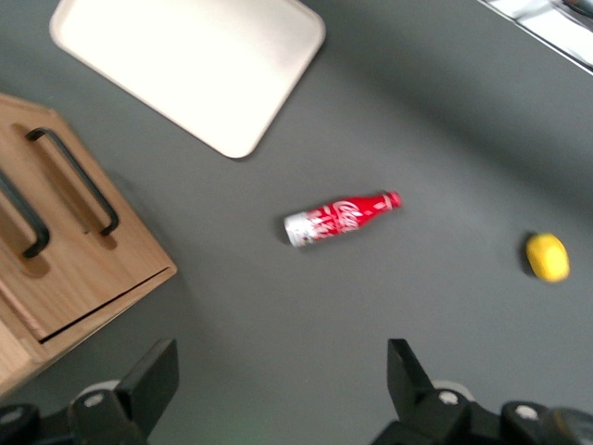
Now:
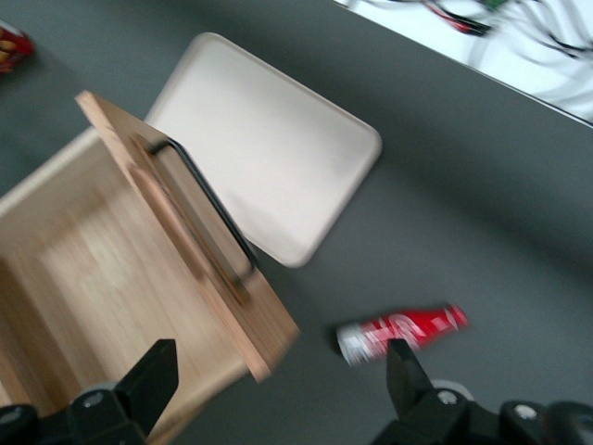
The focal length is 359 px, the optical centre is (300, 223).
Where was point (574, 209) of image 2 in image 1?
[495, 100]
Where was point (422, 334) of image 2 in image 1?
[362, 215]
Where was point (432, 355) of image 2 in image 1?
[370, 237]
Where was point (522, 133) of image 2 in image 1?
[455, 25]
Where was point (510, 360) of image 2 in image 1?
[436, 237]
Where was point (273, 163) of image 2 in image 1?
[214, 51]
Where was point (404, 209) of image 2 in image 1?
[346, 101]
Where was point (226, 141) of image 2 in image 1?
[161, 25]
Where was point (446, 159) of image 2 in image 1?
[386, 51]
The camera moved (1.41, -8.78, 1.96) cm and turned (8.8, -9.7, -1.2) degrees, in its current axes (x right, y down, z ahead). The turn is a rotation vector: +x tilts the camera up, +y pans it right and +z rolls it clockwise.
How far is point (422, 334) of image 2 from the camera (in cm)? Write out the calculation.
Same point in image 1: (362, 215)
Lens distortion: small
Without the rotation = (362, 215) rotated by (-8.8, 9.7, 1.2) degrees = (428, 273)
Parallax in y = 273 - 334 = -61 px
Pixels from centre = 273 - 223 = 50 px
Depth = (focal length * move down - pixels from centre * move ahead) / parallax = (359 * (-8.78) - 50 * 1.96) / (-61) = (-3152.02 - 98) / (-61) = -3250.02 / (-61) = 53.3 cm
